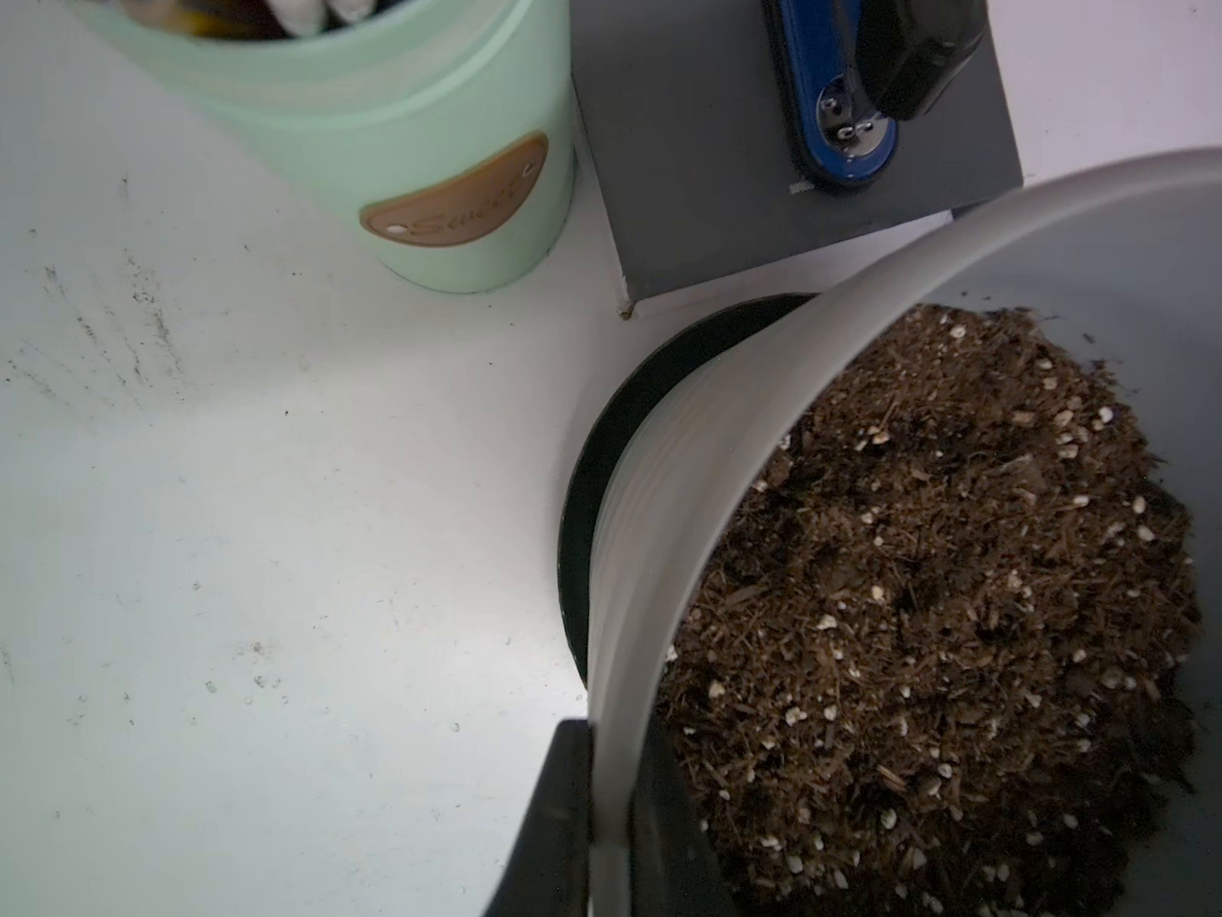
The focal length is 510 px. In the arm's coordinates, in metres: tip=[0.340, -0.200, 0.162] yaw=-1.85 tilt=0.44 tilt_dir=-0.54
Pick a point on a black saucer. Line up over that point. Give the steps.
Black saucer: pixel (587, 491)
Spot straight below the gripper: (614, 744)
Gap right in the image ~ 0.005 m (measured parallel to the ground, though from here the point appears left of the landing spot)
Gap up in the image ~ 0.027 m
Image right, in the arm's axes = (cos(yaw), sin(yaw)) = (cos(-1.85), sin(-1.85)) = (-0.276, -0.961)
Image up, in the arm's axes = (-sin(yaw), cos(yaw)) = (0.961, -0.276)
Move = gap right * image right + gap up * image up = 0.005 * (-0.276, -0.961) + 0.027 * (0.961, -0.276) = (0.025, -0.012) m
Target = tip + move = (0.340, -0.200) + (0.025, -0.012) = (0.365, -0.212) m
Distance to move = sqrt(0.025**2 + (-0.012)**2) = 0.028 m
Lined up before the move (within 0.02 m)? 0.028 >= 0.02, so no
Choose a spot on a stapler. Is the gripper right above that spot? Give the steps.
Stapler: pixel (842, 120)
Spot straight below the gripper: (614, 744)
Gap right in the image ~ 0.098 m
Gap up in the image ~ 0.162 m
Image right, in the arm's axes = (cos(yaw), sin(yaw)) = (cos(-1.85), sin(-1.85)) = (-0.276, -0.961)
Image up, in the arm's axes = (-sin(yaw), cos(yaw)) = (0.961, -0.276)
Move = gap right * image right + gap up * image up = 0.098 * (-0.276, -0.961) + 0.162 * (0.961, -0.276) = (0.129, -0.139) m
Target = tip + move = (0.340, -0.200) + (0.129, -0.139) = (0.469, -0.339) m
Distance to move = sqrt(0.129**2 + (-0.139)**2) = 0.190 m
Lined up (within 0.02 m)? 0.190 >= 0.02, so no
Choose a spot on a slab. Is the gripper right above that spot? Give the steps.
Slab: pixel (691, 160)
Spot straight below the gripper: (614, 744)
Gap right in the image ~ 0.044 m
Gap up in the image ~ 0.152 m
Image right, in the arm's axes = (cos(yaw), sin(yaw)) = (cos(-1.85), sin(-1.85)) = (-0.276, -0.961)
Image up, in the arm's axes = (-sin(yaw), cos(yaw)) = (0.961, -0.276)
Move = gap right * image right + gap up * image up = 0.044 * (-0.276, -0.961) + 0.152 * (0.961, -0.276) = (0.134, -0.084) m
Target = tip + move = (0.340, -0.200) + (0.134, -0.084) = (0.474, -0.284) m
Distance to move = sqrt(0.134**2 + (-0.084)**2) = 0.158 m
Lined up (within 0.02 m)? 0.158 >= 0.02, so no
